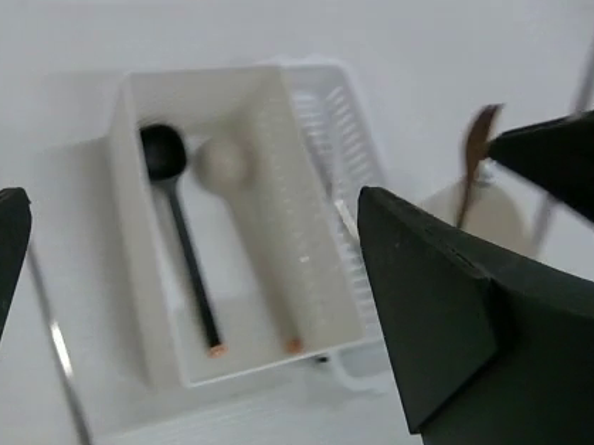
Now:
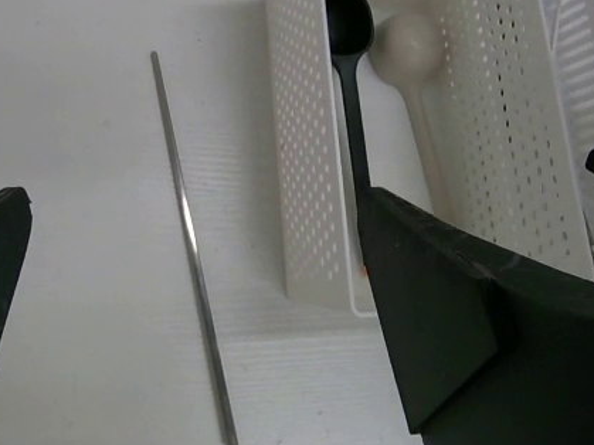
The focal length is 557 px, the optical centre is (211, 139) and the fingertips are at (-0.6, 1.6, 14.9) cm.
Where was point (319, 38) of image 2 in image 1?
[138, 173]
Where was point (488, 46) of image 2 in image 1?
[277, 158]
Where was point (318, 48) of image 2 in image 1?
[139, 180]
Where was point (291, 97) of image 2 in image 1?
[130, 217]
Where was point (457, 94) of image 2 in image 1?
[265, 195]
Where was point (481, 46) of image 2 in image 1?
[273, 158]
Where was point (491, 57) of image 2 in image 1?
[280, 166]
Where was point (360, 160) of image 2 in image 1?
[195, 260]
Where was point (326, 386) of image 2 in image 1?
out of view
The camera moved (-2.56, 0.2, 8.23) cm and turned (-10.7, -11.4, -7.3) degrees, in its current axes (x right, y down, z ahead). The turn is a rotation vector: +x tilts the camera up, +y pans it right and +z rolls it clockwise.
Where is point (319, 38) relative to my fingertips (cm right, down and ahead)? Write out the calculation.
In image 1: (138, 173)
Lens distortion: small
With the camera's turn undone = (138, 173) rotated by (10.7, 11.4, 7.3) degrees = (252, 66)
Shift in x = 252 - 319 = -67 px
Pixels from centre = 252 - 211 = 41 px
Depth = (focal length * move right - pixels from centre * move ahead) / shift = (557 * (-2.56) - 41 * 8.23) / (-67) = (-1425.92 - 337.43) / (-67) = -1763.35 / (-67) = 26.3 cm
Right of the camera = (x - centre x) * depth / focal length = (319 - 211) * 26.3 / 557 = 5.1 cm
Down from the camera = (y - centre y) * depth / focal length = (38 - 139) * 26.3 / 557 = -4.8 cm
From the fingertips = (right, down, depth) - fingertips = (5.1, -4.8, 26.3) - (-0.6, 1.6, 14.9) = (5.7, -6.4, 11.4) cm
Between the fingers? no
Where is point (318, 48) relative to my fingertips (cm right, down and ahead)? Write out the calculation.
In image 1: (139, 180)
Lens distortion: small
With the camera's turn undone = (139, 180) rotated by (10.7, 11.4, 7.3) degrees = (252, 73)
Shift in x = 252 - 318 = -66 px
Pixels from centre = 252 - 211 = 41 px
Depth = (focal length * move right - pixels from centre * move ahead) / shift = (557 * (-2.56) - 41 * 8.23) / (-66) = (-1425.92 - 337.43) / (-66) = -1763.35 / (-66) = 26.7 cm
Right of the camera = (x - centre x) * depth / focal length = (318 - 211) * 26.7 / 557 = 5.1 cm
Down from the camera = (y - centre y) * depth / focal length = (48 - 139) * 26.7 / 557 = -4.4 cm
From the fingertips = (right, down, depth) - fingertips = (5.1, -4.4, 26.7) - (-0.6, 1.6, 14.9) = (5.7, -6.0, 11.8) cm
Between the fingers? no
